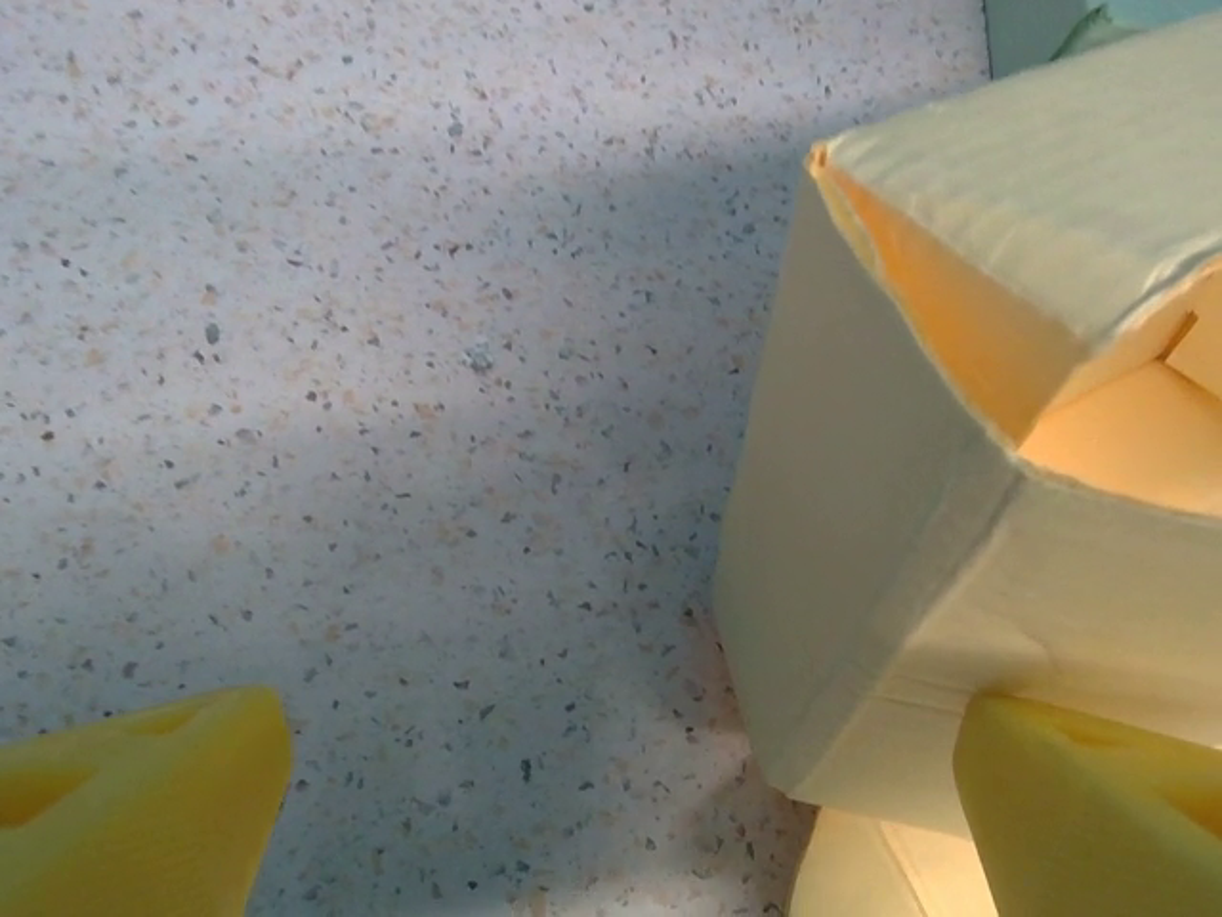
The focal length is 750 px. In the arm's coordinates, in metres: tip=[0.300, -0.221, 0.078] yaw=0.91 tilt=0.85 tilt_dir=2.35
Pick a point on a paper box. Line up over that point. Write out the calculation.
Paper box: at (978, 495)
Spot straight below the gripper: (577, 736)
Gap right in the picture ≈ 0.027 m
Gap up in the picture ≈ 0.019 m
Picture right, in the arm's axes = (cos(yaw), sin(yaw)) = (cos(0.91), sin(0.91)) = (0.614, 0.790)
Picture up, in the arm's axes = (-sin(yaw), cos(yaw)) = (-0.790, 0.614)
Move = gap right × picture right + gap up × picture up = 0.027 × (0.614, 0.790) + 0.019 × (-0.790, 0.614) = (0.002, 0.033) m
Goal = tip + move = (0.300, -0.221) + (0.002, 0.033) = (0.302, -0.188) m
Length of the move = √(0.002² + 0.033²) = 0.033 m
Lined up before moving (within 0.02 m)? 0.033 ≥ 0.02, so no
